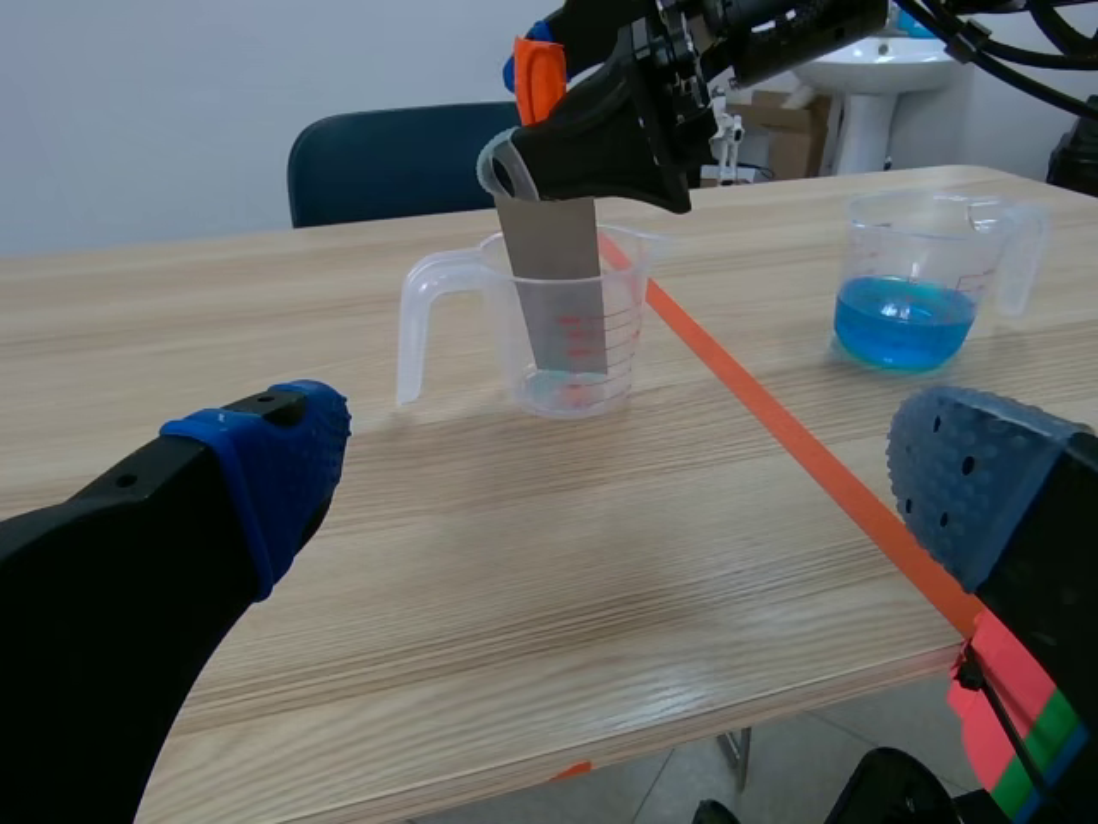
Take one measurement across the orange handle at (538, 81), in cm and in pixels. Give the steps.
Physical size ≈ 2.5 cm
Edges: (513, 82), (564, 80)
Size in pixels = √((564 − 513)² + (82 − 80)²) = 51 px
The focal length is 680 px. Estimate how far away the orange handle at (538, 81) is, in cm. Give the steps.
Depth = focal length × physical size / size in pixels = 680 × 2.5 / 51 = 33.3 cm
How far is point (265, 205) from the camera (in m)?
1.18
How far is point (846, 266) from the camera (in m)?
0.41
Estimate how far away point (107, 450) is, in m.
0.35
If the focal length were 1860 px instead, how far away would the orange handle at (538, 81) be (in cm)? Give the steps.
Depth = focal length × physical size / size in pixels = 1860 × 2.5 / 51 = 91.2 cm
